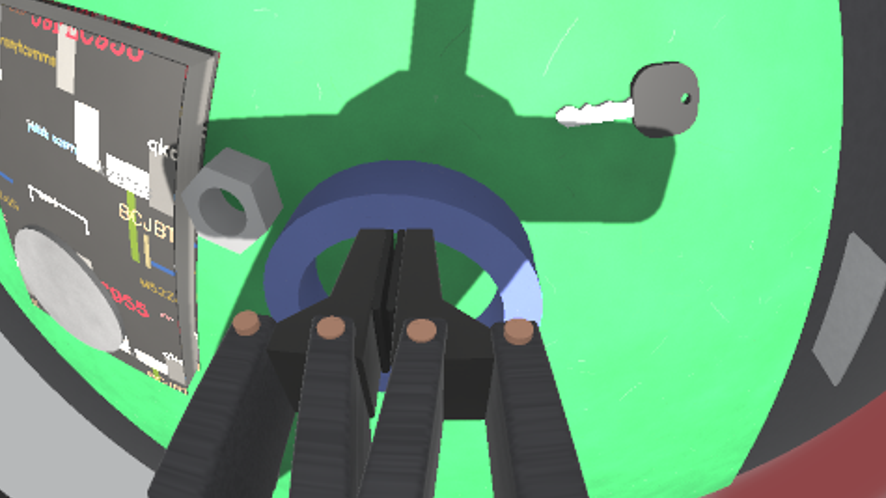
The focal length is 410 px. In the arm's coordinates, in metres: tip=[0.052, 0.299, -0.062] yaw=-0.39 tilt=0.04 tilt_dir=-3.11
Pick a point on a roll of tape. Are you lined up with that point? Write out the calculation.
Roll of tape: at (405, 206)
Where the gripper would land: (409, 204)
Offset right in the image ≈ -0.002 m
Offset up in the image ≈ -0.001 m
Image right, in the arm's axes = (cos(yaw), sin(yaw)) = (cos(-0.39), sin(-0.39)) = (0.925, -0.380)
Image up, in the arm's axes = (-sin(yaw), cos(yaw)) = (0.380, 0.925)
Move = offset right * image right + offset up * image up = -0.002 * (0.925, -0.380) + (-0.001) * (0.380, 0.925) = (-0.002, 0.000) m
New position = tip + move = (0.052, 0.299) + (-0.002, 0.000) = (0.050, 0.299) m
Distance to move = sqrt((-0.002)^2 + 0.000^2) = 0.002 m
Lined up (within 0.02 m)? 0.002 < 0.02, so yes
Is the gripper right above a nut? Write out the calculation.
Nut: at (221, 213)
Where the gripper would land: (409, 204)
Offset right in the image ≈ -0.078 m
Offset up in the image ≈ -0.016 m
Image right, in the arm's axes = (cos(yaw), sin(yaw)) = (cos(-0.39), sin(-0.39)) = (0.925, -0.380)
Image up, in the arm's axes = (-sin(yaw), cos(yaw)) = (0.380, 0.925)
Move = offset right * image right + offset up * image up = -0.078 * (0.925, -0.380) + (-0.016) * (0.380, 0.925) = (-0.078, 0.015) m
New position = tip + move = (0.052, 0.299) + (-0.078, 0.015) = (-0.026, 0.314) m
Distance to move = sqrt((-0.078)^2 + 0.015^2) = 0.079 m
Lined up (within 0.02 m)? 0.079 >= 0.02, so no
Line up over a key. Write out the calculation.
Key: at (648, 103)
Where the gripper would land: (409, 204)
Offset right in the image ≈ 0.076 m
Offset up in the image ≈ 0.028 m
Image right, in the arm's axes = (cos(yaw), sin(yaw)) = (cos(-0.39), sin(-0.39)) = (0.925, -0.380)
Image up, in the arm's axes = (-sin(yaw), cos(yaw)) = (0.380, 0.925)
Move = offset right * image right + offset up * image up = 0.076 * (0.925, -0.380) + 0.028 * (0.380, 0.925) = (0.081, -0.003) m
New position = tip + move = (0.052, 0.299) + (0.081, -0.003) = (0.133, 0.296) m
Distance to move = sqrt(0.081^2 + (-0.003)^2) = 0.081 m
Already lined up (within 0.02 m)? 0.081 >= 0.02, so no
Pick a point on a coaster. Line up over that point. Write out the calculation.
Coaster: at (68, 290)
Where the gripper would land: (409, 204)
Offset right in the image ≈ -0.194 m
Offset up in the image ≈ -0.057 m
Image right, in the arm's axes = (cos(yaw), sin(yaw)) = (cos(-0.39), sin(-0.39)) = (0.925, -0.380)
Image up, in the arm's axes = (-sin(yaw), cos(yaw)) = (0.380, 0.925)
Move = offset right * image right + offset up * image up = -0.194 * (0.925, -0.380) + (-0.057) * (0.380, 0.925) = (-0.201, 0.021) m
New position = tip + move = (0.052, 0.299) + (-0.201, 0.021) = (-0.149, 0.320) m
Distance to move = sqrt((-0.201)^2 + 0.021^2) = 0.202 m
Already lined up (within 0.02 m)? 0.202 >= 0.02, so no
